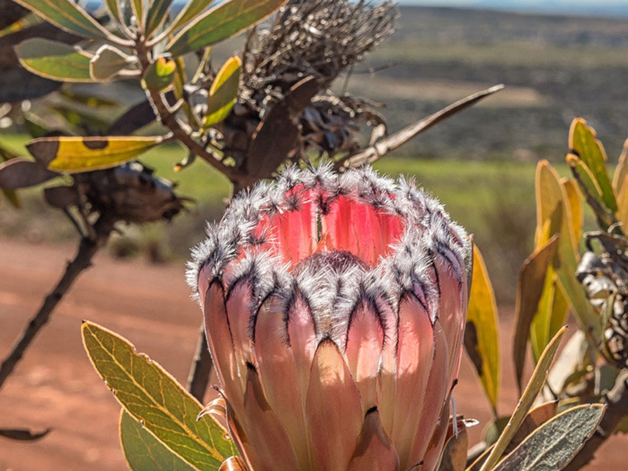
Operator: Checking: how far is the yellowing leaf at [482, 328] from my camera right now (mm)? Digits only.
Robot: 528
